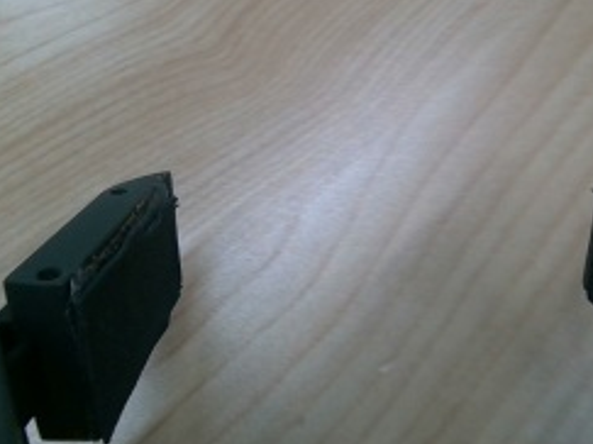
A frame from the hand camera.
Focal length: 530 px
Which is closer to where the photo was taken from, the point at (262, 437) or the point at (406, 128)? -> It looks like the point at (262, 437) is nearer.
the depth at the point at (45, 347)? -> Approximately 6.6 centimeters.
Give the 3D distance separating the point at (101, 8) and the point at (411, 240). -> Somewhere around 9.8 centimeters.
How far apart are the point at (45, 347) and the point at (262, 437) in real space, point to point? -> That's roughly 4.9 centimeters.
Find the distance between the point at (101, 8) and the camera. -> It's 13.5 centimeters away.
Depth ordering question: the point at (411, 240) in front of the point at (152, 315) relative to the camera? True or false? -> false
